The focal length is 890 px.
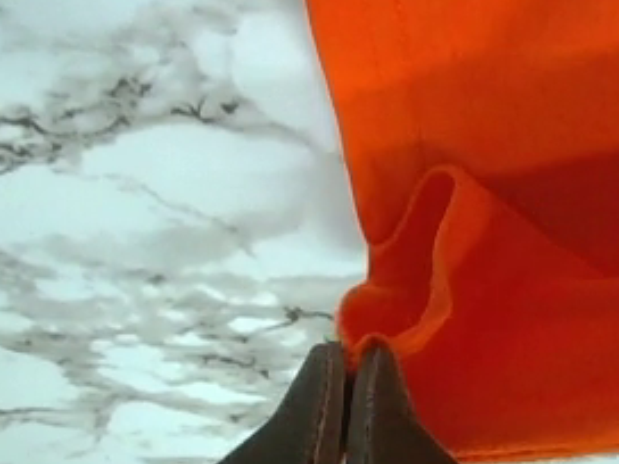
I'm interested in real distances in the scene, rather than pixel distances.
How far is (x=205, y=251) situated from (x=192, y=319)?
0.092 feet

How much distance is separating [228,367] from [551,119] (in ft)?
0.41

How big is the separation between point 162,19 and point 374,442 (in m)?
0.11

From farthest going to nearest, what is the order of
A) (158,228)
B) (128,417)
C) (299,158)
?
(128,417) → (158,228) → (299,158)

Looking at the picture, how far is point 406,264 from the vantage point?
191mm

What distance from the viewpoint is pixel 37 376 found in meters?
0.27

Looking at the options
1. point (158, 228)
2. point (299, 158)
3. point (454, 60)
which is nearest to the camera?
point (454, 60)

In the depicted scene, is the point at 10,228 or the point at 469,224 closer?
the point at 469,224

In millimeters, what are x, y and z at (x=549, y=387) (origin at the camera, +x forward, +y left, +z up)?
(169, -47, -30)

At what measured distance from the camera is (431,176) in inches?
7.34

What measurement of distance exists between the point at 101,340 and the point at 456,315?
12.1 cm

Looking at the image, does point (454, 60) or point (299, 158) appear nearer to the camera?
point (454, 60)

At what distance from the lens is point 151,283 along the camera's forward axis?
236 mm

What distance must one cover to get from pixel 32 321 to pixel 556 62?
0.16 meters

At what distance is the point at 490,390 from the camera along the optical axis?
6.66 inches

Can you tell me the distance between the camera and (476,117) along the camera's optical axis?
0.587ft

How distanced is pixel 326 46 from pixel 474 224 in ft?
0.15

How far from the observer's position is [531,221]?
0.19m

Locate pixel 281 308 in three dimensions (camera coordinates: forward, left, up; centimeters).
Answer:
(23.6, 0.7, -2.0)

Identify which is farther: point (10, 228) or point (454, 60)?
point (10, 228)

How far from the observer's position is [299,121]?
19.2cm

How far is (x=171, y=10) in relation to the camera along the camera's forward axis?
17.8 cm

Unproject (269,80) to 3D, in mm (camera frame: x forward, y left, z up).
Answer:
(186, 8, 31)
